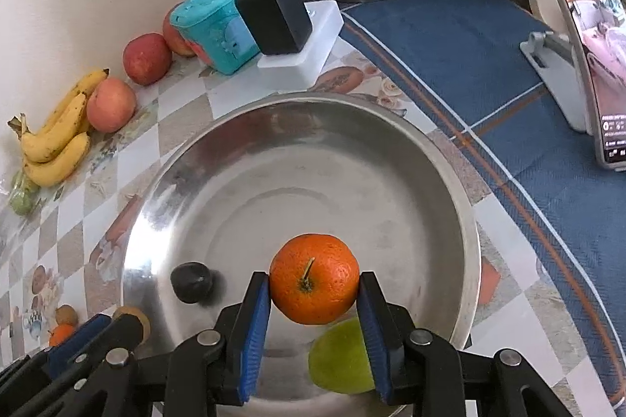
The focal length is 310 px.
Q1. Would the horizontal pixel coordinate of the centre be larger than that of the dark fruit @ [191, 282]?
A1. yes

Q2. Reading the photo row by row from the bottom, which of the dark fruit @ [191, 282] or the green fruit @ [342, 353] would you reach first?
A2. the green fruit

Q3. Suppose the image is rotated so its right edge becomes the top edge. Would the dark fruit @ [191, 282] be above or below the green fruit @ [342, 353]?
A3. below

